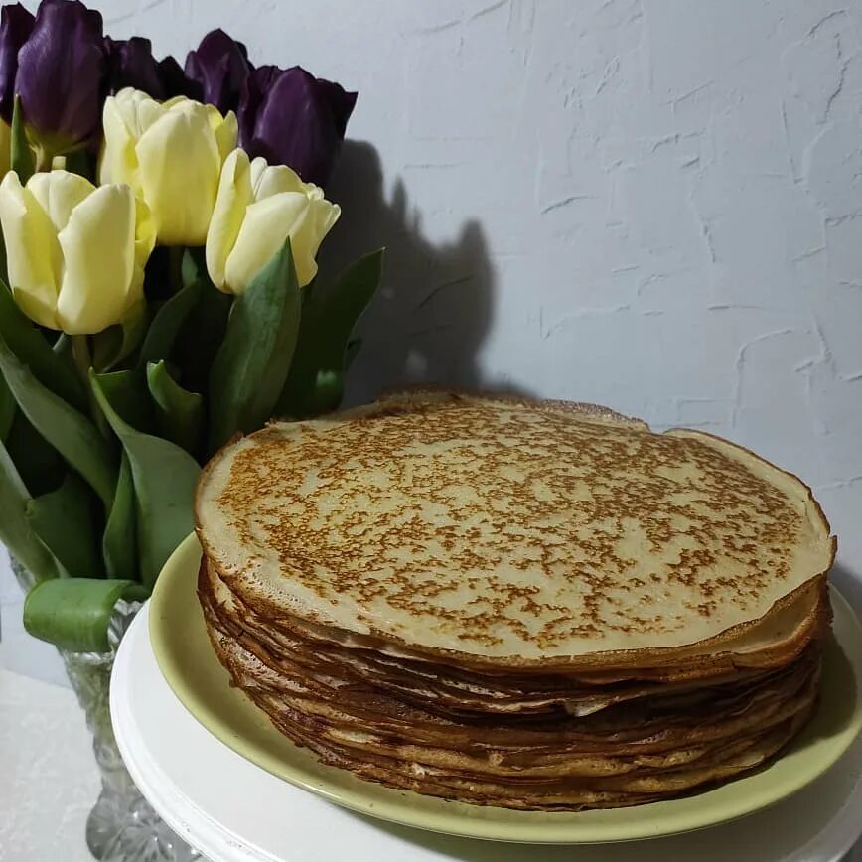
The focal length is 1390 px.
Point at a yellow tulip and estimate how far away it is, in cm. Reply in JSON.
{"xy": [167, 159], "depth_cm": 52.8}
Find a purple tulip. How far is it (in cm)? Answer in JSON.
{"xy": [294, 120], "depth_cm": 56.3}
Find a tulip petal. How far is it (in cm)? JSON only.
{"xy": [96, 261], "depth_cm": 51.0}
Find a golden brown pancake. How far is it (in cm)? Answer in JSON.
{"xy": [513, 596], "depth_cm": 45.0}
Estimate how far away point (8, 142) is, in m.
0.565
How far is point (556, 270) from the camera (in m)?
0.587
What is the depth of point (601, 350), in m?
0.590
